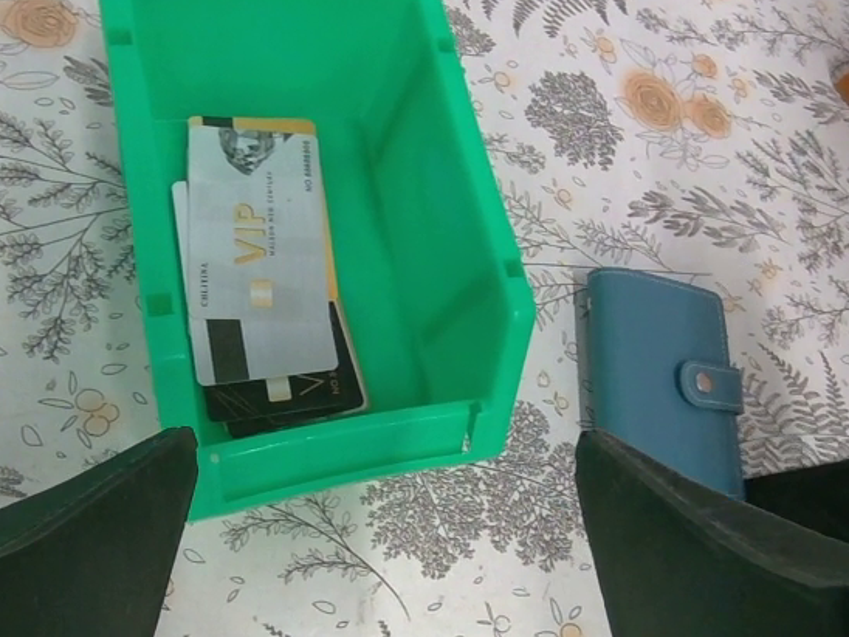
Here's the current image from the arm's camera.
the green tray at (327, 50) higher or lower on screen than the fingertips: Higher.
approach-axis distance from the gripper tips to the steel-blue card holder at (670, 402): 0.096m.
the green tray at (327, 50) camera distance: 0.261m.
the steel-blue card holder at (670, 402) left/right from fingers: Right by 0.125m.
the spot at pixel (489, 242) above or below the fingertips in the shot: Above.
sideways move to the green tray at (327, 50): Left by 0.025m.
